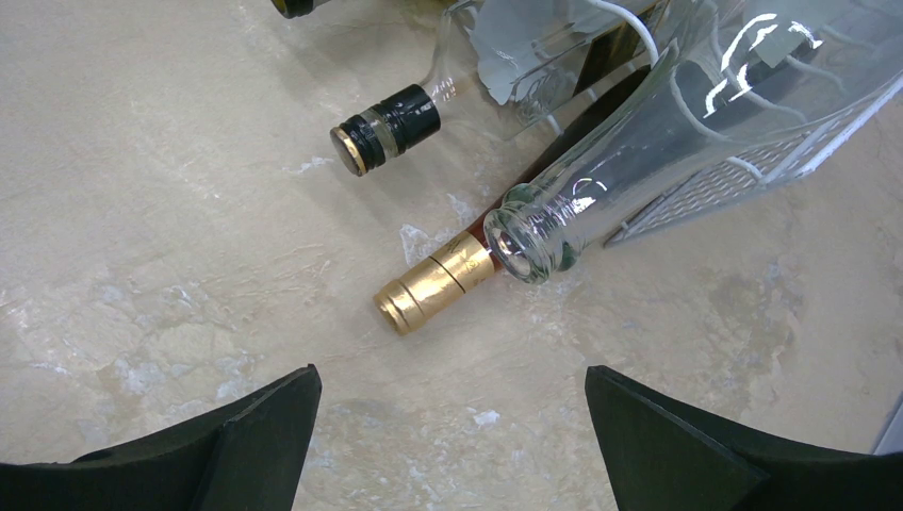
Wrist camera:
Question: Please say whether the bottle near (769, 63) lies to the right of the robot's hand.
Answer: yes

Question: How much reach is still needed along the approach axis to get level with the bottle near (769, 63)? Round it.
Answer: 9 centimeters

